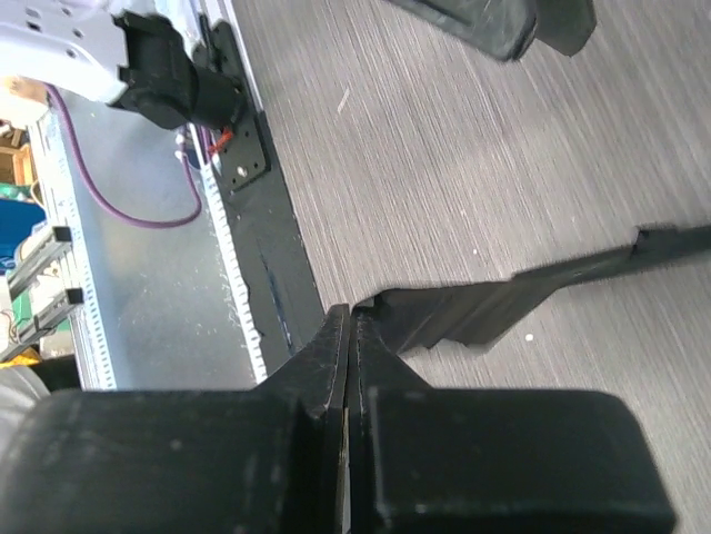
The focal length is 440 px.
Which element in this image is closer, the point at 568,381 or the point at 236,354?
the point at 568,381

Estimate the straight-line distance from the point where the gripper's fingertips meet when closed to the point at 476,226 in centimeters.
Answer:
24.0

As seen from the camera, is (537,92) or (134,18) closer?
(537,92)

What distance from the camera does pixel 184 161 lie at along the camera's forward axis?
1.844 feet

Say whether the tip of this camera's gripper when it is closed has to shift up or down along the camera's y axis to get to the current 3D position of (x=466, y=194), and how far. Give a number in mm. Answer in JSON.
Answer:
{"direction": "up", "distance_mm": 78}

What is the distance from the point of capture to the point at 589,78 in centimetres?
30.8

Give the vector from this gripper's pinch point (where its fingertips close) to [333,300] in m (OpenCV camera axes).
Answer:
(-0.021, 0.017, 0.299)

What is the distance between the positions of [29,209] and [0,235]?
0.794 ft

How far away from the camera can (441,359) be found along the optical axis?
0.384 m

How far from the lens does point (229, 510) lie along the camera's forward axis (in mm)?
29

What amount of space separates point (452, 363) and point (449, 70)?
0.820 ft

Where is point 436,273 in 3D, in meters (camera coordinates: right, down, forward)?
(0.069, 0.006, 0.383)

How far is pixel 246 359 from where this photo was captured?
1.721ft

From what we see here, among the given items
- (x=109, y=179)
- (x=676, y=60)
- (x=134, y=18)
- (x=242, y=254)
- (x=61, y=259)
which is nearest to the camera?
(x=676, y=60)

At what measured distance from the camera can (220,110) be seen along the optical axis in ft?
1.564

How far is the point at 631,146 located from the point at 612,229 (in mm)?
58

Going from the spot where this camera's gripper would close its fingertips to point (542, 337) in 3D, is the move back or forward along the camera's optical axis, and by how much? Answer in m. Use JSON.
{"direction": "forward", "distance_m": 0.186}

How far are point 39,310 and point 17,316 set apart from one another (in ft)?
0.414

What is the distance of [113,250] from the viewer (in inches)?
27.20

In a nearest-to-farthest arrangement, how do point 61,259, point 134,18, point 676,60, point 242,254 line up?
point 676,60, point 134,18, point 242,254, point 61,259

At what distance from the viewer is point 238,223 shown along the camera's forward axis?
1.708ft

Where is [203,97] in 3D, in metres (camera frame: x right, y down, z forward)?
(-0.162, -0.178, 0.456)

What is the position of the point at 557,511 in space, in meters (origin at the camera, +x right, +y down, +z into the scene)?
(0.014, 0.017, 0.029)

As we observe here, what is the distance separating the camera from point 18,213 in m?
2.226

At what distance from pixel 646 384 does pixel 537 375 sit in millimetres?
72

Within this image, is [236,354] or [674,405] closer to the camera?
[674,405]

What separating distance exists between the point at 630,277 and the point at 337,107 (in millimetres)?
300
